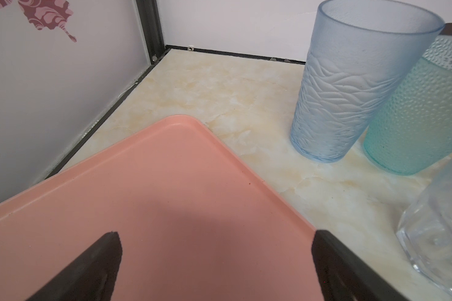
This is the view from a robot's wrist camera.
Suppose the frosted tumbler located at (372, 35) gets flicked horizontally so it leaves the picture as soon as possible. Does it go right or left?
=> Right
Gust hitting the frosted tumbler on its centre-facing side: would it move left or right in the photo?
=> Right
